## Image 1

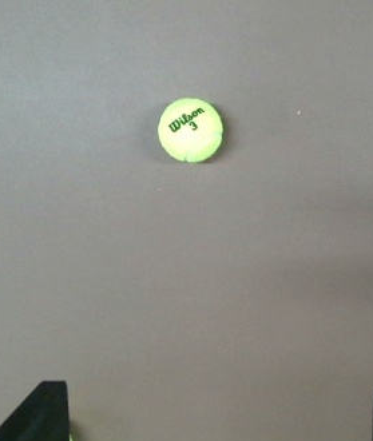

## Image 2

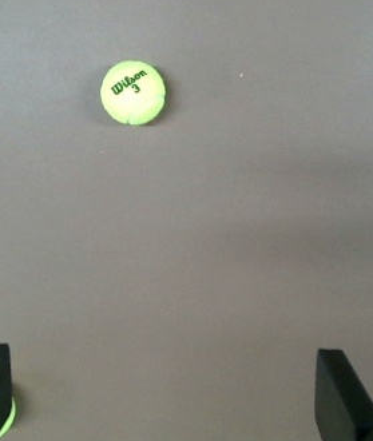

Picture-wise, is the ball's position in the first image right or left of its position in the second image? right
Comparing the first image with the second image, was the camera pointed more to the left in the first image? yes
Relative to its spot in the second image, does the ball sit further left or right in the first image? right
